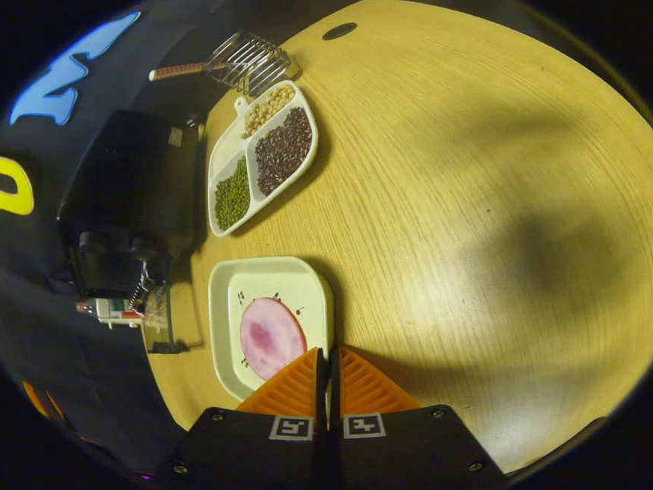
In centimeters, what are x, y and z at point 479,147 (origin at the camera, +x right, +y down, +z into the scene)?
(8.1, -5.9, 10.0)

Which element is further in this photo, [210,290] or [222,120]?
[222,120]

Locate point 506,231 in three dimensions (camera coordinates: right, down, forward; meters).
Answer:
(0.085, -0.008, 0.090)

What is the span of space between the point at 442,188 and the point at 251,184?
0.148 metres

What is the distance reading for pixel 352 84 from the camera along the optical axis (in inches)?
6.21

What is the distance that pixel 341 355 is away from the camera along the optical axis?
4.83 inches

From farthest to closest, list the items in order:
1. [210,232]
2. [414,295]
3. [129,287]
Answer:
[129,287], [210,232], [414,295]

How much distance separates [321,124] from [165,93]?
1.263ft

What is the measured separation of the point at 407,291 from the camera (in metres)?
0.119

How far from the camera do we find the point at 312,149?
154 millimetres

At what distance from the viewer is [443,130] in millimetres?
113

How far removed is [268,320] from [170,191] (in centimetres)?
22.5

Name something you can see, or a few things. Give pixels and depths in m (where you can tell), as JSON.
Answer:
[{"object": "cream square plate", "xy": [299, 279], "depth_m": 0.164}, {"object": "wire holder", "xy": [250, 57]}, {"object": "oven", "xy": [129, 192], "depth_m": 0.205}]

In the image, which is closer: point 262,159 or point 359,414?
point 359,414

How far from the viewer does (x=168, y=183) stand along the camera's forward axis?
0.839 feet

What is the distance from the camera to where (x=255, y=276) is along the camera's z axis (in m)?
0.196

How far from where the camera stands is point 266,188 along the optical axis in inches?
7.23

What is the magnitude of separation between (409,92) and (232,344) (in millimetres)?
288
